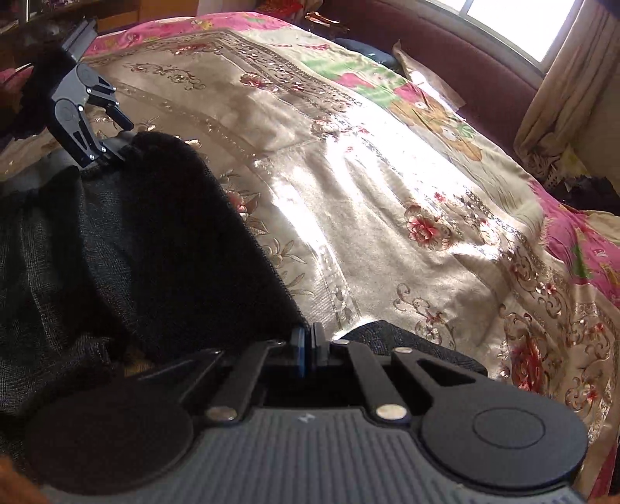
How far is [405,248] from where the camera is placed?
361mm

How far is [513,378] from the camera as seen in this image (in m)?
0.292

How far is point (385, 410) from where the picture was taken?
0.183ft

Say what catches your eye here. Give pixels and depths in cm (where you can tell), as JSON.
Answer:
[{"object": "bright window", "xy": [522, 23]}, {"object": "maroon headboard", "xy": [445, 50], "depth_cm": 131.9}, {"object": "pants", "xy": [135, 252]}, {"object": "bedspread", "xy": [387, 213], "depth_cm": 38.7}]

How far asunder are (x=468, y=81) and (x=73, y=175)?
1.979 meters

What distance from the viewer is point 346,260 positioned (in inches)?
12.71

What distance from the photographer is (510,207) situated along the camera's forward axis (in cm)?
51.1

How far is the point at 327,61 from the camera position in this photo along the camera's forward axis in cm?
72.1

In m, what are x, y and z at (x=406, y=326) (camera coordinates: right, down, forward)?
(0.109, 0.071, 0.299)

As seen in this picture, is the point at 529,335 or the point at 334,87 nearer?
the point at 529,335

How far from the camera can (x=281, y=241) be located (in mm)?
310

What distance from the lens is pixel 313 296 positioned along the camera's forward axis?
0.284 metres

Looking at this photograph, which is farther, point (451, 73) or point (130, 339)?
point (451, 73)

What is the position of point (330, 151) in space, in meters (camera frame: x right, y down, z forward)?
(0.036, -0.169, 0.422)

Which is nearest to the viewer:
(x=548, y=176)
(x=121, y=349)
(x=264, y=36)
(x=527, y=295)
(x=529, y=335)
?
(x=121, y=349)

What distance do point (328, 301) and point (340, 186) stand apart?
17.5cm

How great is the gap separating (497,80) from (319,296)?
6.197 feet

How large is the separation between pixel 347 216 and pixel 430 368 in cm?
29.9
